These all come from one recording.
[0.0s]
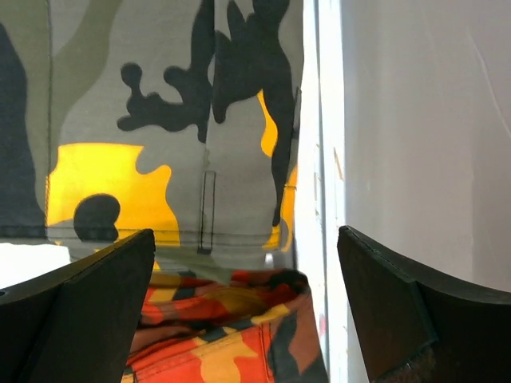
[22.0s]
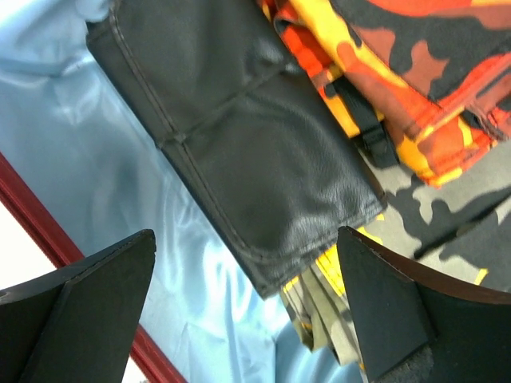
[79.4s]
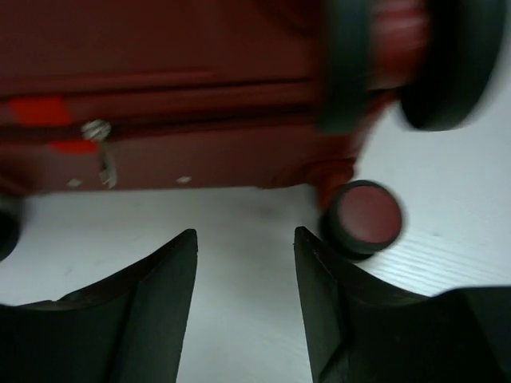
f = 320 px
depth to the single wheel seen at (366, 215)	0.220 m
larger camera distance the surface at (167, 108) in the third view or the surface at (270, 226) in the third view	the surface at (270, 226) in the third view
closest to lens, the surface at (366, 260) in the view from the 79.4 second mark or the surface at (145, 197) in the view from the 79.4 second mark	the surface at (366, 260) in the view from the 79.4 second mark
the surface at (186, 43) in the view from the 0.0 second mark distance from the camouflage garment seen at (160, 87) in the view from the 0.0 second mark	0.032 m
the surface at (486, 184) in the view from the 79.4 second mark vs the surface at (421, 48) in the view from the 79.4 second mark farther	the surface at (486, 184) in the view from the 79.4 second mark
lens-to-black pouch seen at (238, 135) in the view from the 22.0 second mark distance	0.212 m
